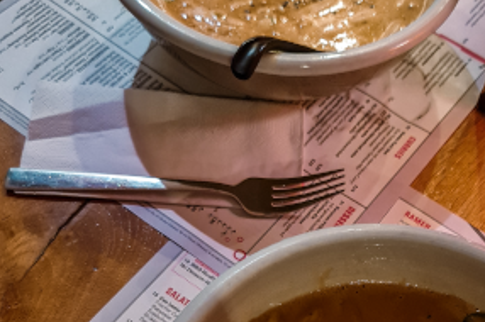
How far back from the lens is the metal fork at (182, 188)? 55.9 cm
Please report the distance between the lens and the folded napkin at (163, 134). 56.9 cm
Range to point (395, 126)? 60.4 cm
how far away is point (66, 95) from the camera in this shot 57.6 cm
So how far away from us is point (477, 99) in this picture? 61.4 cm
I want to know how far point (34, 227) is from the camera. 54.8 cm
